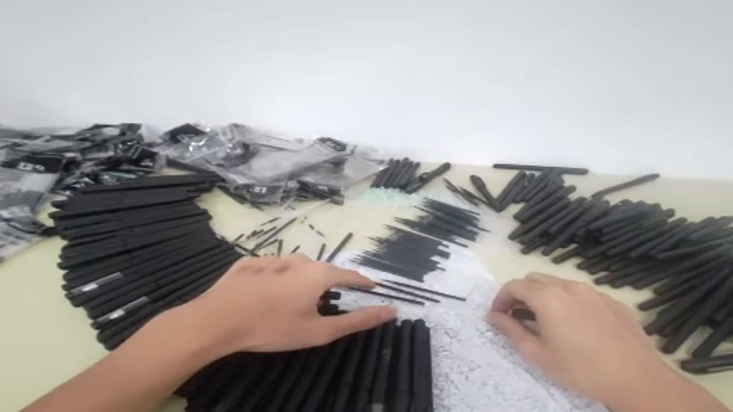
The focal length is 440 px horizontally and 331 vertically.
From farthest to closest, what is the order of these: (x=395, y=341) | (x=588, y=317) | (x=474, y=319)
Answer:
(x=474, y=319), (x=395, y=341), (x=588, y=317)

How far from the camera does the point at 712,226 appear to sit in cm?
47.3

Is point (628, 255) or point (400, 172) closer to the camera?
point (628, 255)

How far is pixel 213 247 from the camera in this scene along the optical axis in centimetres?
44.7

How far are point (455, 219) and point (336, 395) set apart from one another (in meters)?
0.31

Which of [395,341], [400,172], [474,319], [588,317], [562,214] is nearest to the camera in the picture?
[588,317]

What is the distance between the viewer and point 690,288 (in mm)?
372

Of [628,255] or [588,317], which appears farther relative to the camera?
[628,255]

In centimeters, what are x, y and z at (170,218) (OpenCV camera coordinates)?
(-21.8, 1.9, 50.3)

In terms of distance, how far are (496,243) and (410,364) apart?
0.741 ft

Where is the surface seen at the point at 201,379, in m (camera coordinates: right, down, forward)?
(-0.111, 0.156, 0.291)

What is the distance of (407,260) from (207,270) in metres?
0.19

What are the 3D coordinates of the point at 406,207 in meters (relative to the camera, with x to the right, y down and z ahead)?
(0.050, 0.003, 0.546)

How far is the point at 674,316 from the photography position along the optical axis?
341 mm

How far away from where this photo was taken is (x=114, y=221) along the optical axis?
49.0cm

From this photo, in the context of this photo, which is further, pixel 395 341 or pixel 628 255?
pixel 628 255

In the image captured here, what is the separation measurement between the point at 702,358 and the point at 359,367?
0.25 m

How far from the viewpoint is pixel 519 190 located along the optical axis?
0.58 metres

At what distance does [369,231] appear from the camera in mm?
492

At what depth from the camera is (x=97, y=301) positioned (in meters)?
0.37

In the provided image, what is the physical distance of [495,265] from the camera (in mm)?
429

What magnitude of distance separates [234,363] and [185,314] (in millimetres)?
66

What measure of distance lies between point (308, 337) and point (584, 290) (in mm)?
190
